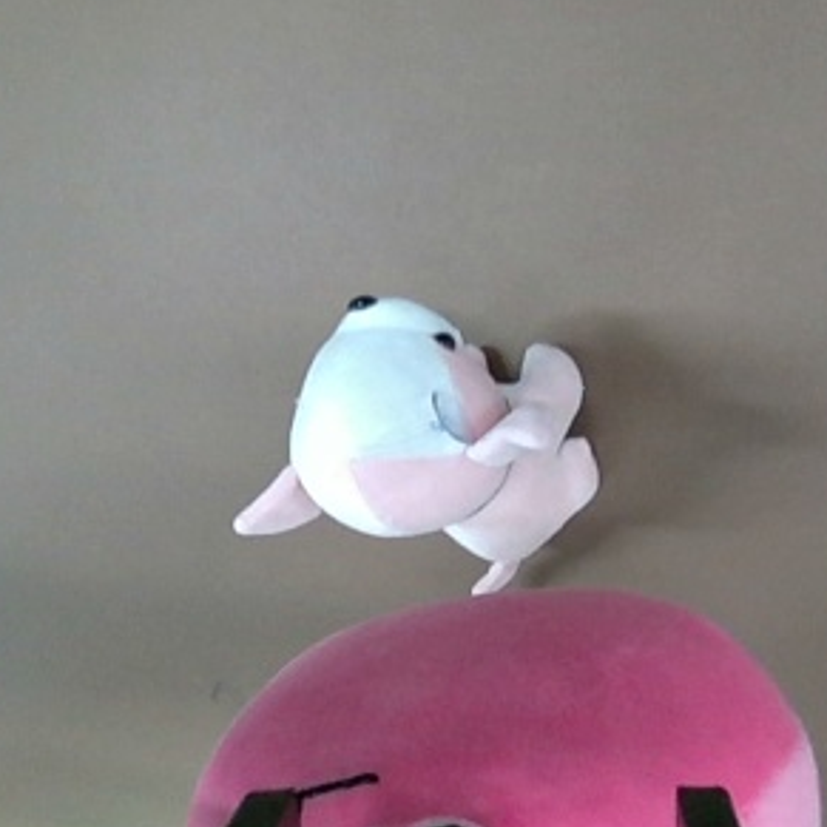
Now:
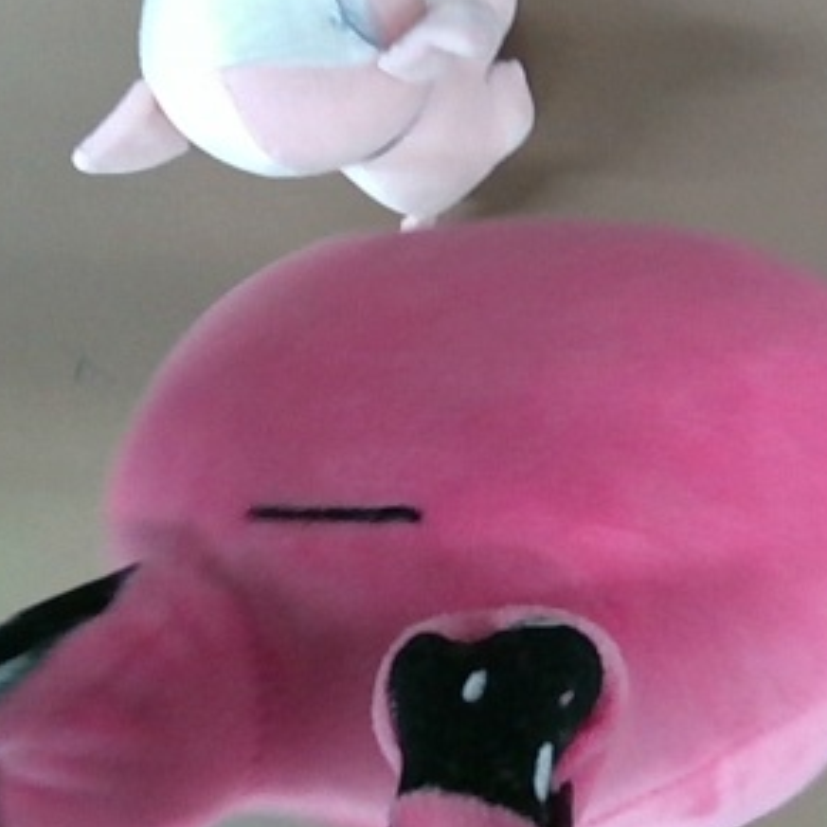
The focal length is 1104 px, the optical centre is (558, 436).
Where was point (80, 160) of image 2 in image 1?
[239, 525]
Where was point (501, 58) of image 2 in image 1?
[570, 436]
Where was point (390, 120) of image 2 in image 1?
[477, 494]
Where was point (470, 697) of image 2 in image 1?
moved
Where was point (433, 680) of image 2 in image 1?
moved
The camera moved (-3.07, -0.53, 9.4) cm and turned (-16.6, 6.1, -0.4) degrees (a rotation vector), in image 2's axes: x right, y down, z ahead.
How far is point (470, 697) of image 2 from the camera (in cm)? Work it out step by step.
Same point in image 1: it moved, so can't triangulate
Depth by eye ≈ 15.0 cm
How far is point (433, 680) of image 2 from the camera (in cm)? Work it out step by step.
Same point in image 1: it moved, so can't triangulate
Depth by eye ≈ 15.2 cm
